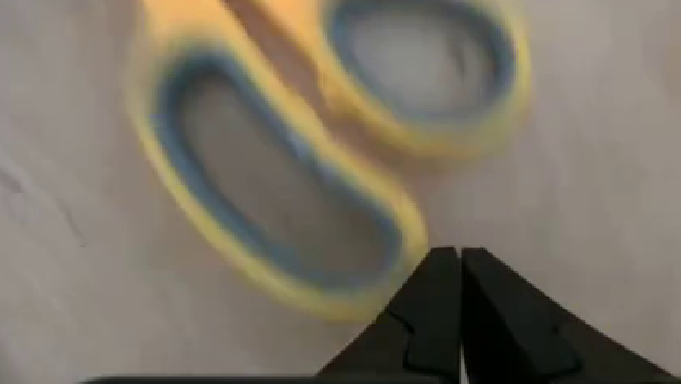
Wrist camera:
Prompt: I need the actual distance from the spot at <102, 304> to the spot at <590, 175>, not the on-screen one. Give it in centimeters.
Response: 12.3

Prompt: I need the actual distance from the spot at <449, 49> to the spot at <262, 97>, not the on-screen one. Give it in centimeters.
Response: 4.6

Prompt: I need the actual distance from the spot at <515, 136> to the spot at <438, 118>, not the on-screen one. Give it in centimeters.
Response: 2.0

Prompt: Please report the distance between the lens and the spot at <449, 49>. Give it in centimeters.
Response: 12.7

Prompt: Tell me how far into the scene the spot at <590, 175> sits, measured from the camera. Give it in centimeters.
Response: 12.7

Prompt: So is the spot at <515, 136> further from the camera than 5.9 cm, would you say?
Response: Yes

